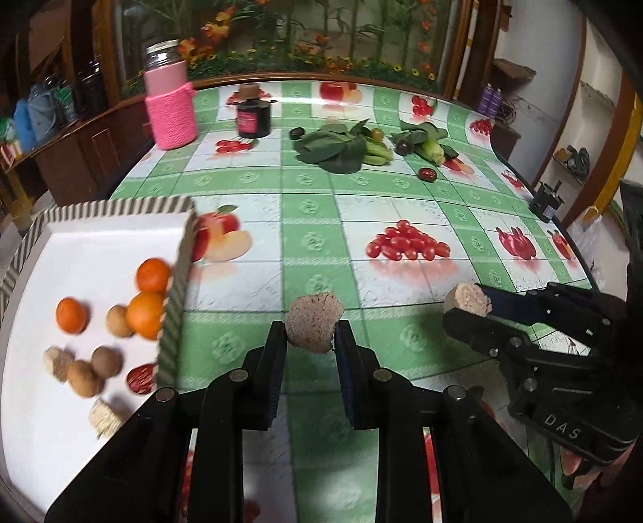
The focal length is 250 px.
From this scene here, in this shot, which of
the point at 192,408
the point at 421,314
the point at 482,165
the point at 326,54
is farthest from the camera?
the point at 326,54

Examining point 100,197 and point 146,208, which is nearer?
point 146,208

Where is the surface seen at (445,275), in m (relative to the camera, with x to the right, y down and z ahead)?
(0.128, 0.011, 0.209)

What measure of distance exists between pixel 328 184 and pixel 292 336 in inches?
8.41

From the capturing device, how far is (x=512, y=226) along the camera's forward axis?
279 millimetres

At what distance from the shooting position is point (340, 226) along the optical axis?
23.7cm

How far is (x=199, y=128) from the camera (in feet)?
1.27

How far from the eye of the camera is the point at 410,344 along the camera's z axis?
16.6 centimetres

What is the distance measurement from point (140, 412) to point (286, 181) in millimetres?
268

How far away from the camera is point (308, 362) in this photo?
15.5cm

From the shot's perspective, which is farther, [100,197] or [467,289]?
[100,197]

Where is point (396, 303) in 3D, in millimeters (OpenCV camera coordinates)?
(69, 32, 188)

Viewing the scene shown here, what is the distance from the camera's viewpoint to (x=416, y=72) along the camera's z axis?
3.128ft

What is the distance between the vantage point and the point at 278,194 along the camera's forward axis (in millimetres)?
261

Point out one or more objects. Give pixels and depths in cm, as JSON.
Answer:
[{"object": "green tablecloth", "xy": [305, 209], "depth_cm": 24.8}, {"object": "rough brownish chunk", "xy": [314, 328], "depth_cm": 11.3}, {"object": "striped tray", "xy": [173, 290], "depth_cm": 14.8}]

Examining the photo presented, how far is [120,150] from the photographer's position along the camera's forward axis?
0.94m

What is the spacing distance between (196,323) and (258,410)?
118mm

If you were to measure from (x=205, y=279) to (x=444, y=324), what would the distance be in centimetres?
17.6
